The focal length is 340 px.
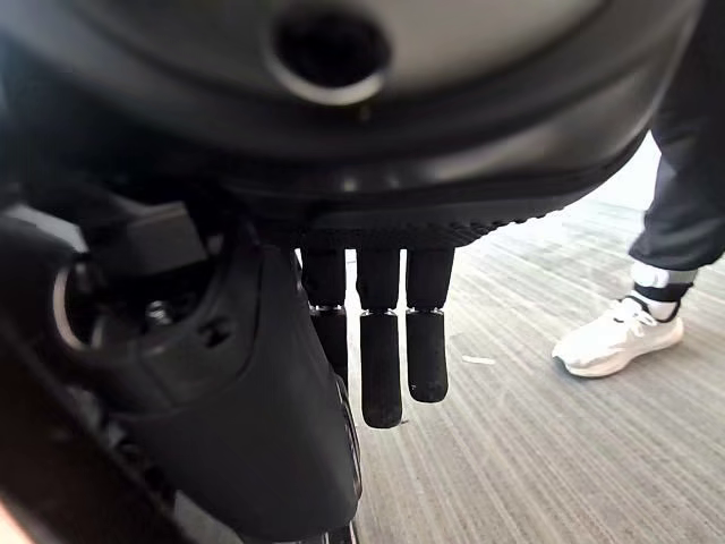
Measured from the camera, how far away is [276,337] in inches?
2.36

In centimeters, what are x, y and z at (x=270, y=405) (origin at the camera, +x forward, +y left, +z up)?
(6.0, 1.6, -2.1)

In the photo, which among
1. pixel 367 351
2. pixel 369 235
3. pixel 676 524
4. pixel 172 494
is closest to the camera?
pixel 172 494

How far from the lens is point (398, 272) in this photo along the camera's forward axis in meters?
0.137

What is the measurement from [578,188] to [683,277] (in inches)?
29.75

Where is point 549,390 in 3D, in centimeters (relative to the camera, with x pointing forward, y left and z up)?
(65.3, -35.7, -20.1)

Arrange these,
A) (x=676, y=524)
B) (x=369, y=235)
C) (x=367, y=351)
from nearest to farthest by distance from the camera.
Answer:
(x=369, y=235) → (x=367, y=351) → (x=676, y=524)

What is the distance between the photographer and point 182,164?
51 mm

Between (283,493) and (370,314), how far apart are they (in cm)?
8.2

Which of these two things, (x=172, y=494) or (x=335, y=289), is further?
(x=335, y=289)

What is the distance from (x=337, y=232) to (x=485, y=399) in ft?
2.315

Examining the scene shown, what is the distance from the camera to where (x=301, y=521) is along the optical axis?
0.247ft

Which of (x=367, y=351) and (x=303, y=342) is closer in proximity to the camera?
(x=303, y=342)

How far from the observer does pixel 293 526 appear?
7.4 centimetres

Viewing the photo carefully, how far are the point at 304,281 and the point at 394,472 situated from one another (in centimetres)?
59.1

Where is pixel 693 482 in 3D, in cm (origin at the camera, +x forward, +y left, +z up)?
(46.6, -45.9, -27.3)

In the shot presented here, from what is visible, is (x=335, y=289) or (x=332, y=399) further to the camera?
(x=335, y=289)

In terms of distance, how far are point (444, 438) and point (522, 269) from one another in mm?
613

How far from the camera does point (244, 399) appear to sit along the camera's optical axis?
5.6cm

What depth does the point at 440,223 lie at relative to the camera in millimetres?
72

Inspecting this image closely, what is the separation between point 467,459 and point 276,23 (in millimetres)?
671

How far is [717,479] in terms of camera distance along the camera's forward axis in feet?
1.497

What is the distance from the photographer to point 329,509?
0.080 meters
